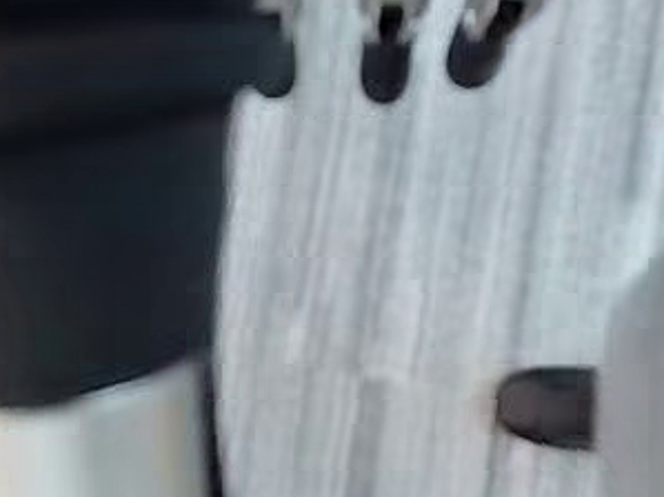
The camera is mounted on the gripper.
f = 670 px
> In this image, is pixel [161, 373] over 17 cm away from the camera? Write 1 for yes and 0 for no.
0
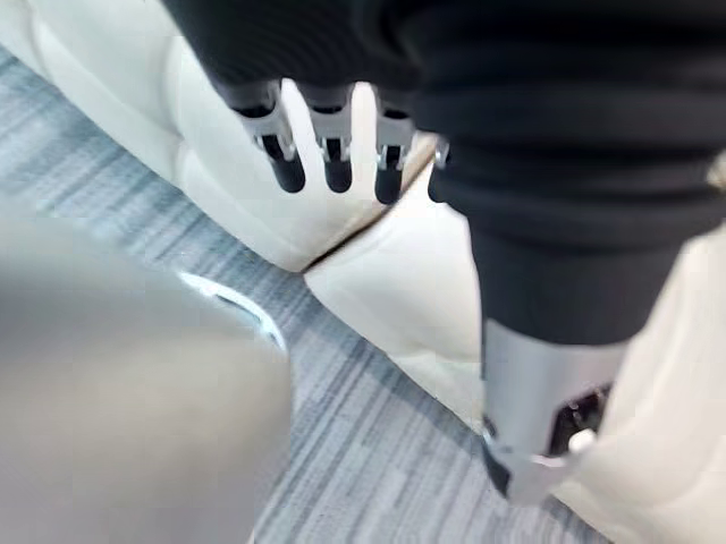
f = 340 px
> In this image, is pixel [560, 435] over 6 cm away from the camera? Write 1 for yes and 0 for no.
1
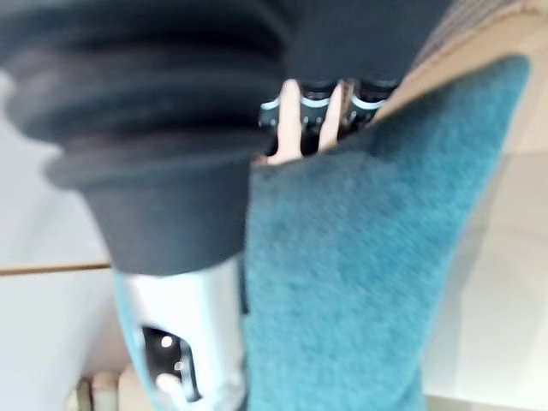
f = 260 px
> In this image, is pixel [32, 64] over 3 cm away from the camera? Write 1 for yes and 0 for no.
1
